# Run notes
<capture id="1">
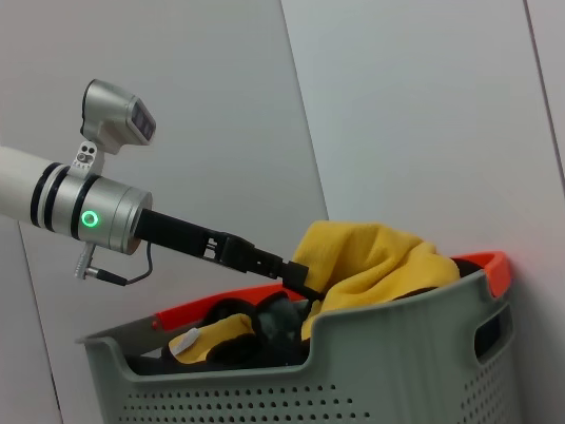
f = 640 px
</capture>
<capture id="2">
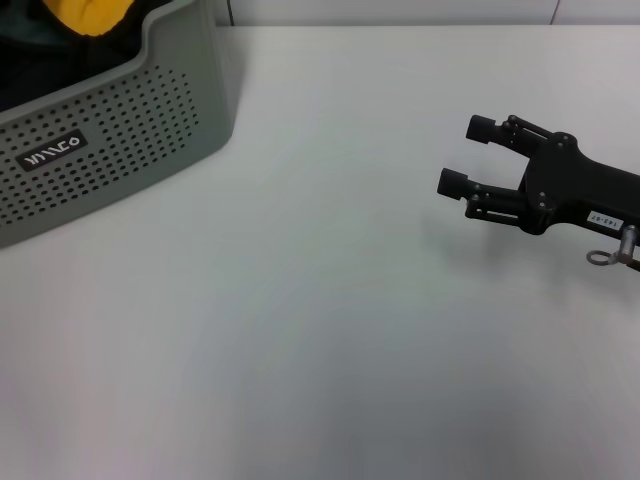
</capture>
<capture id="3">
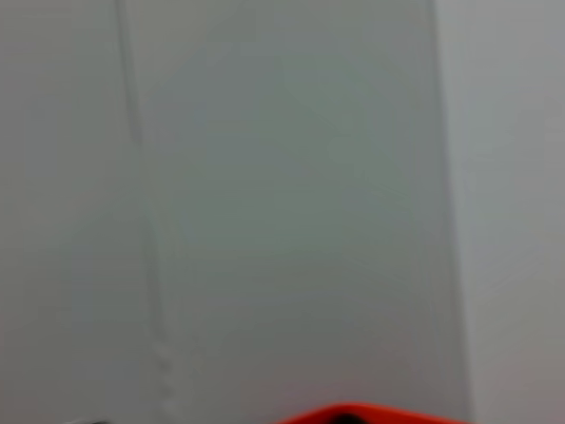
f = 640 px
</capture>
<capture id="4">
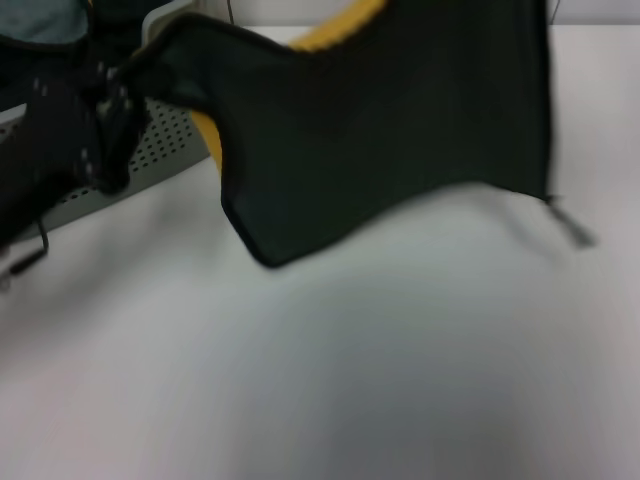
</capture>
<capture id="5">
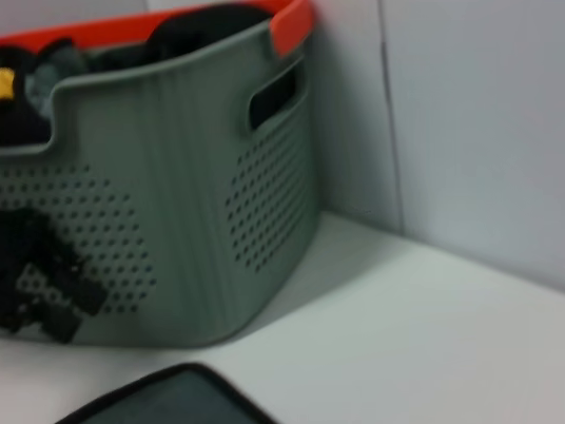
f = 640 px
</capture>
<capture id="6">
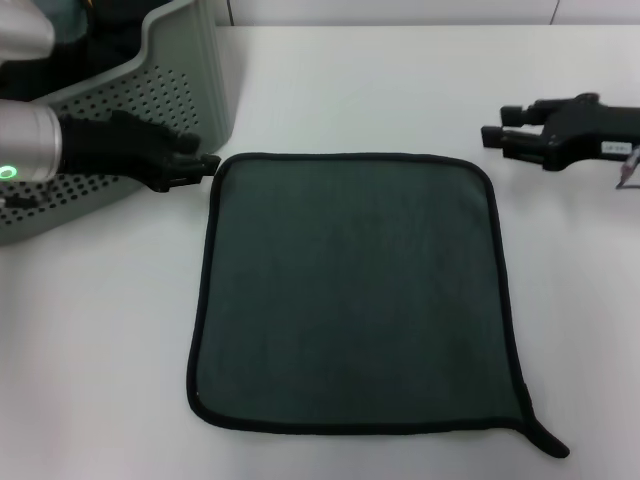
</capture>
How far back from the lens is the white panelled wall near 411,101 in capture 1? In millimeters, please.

691 millimetres

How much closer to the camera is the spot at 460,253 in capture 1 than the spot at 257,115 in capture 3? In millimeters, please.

99 millimetres

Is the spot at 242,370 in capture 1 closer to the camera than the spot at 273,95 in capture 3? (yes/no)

yes

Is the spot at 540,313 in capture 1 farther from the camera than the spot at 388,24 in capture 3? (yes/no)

no

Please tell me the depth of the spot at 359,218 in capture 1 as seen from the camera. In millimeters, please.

804 millimetres

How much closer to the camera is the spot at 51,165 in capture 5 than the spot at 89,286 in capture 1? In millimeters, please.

331 millimetres

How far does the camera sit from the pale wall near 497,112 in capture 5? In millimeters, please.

437 millimetres

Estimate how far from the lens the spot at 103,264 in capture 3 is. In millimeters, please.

718 millimetres

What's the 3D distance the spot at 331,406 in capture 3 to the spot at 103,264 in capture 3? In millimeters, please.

319 millimetres

